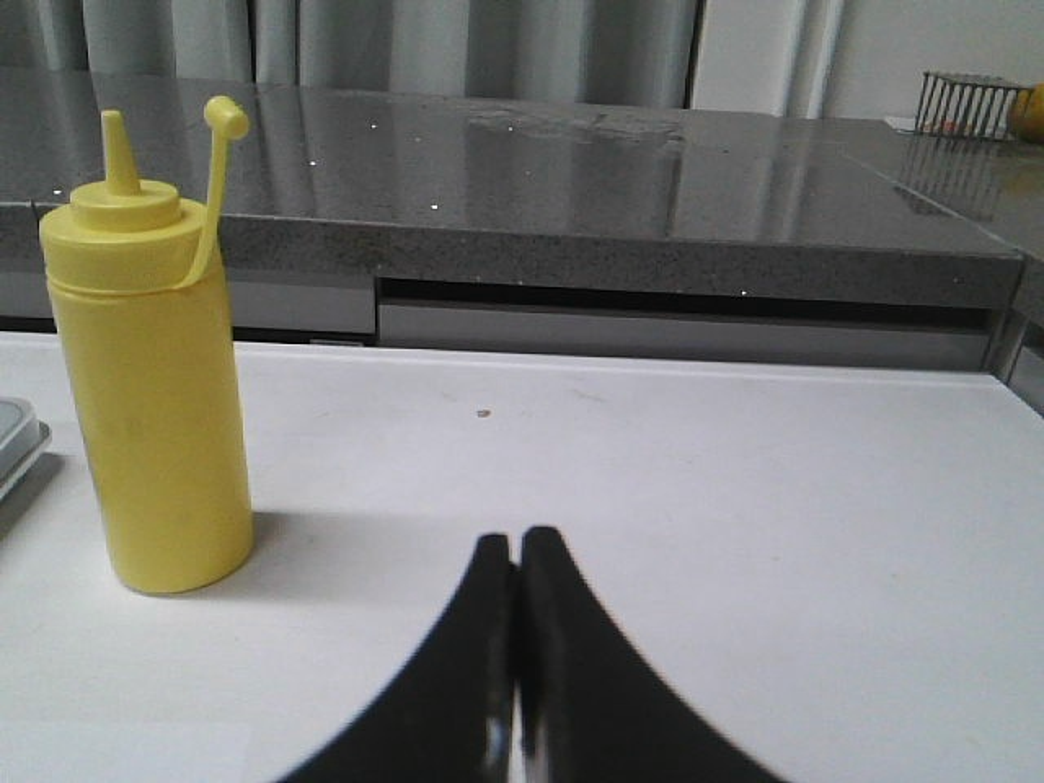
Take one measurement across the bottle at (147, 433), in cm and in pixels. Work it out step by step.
Physical span ≈ 17.8 cm
Edge pixels: (144, 177), (149, 593)
Span in pixels = √((149 − 144)² + (593 − 177)²) = 416 px
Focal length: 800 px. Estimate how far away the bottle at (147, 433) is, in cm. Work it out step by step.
Distance = focal length × physical span / span in pixels = 800 × 17.8 / 416 = 34.2 cm
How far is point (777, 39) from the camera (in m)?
1.05
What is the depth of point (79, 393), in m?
0.32
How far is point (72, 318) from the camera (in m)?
0.30
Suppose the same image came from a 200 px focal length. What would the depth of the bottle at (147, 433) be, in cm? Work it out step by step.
Distance = focal length × physical span / span in pixels = 200 × 17.8 / 416 = 8.6 cm
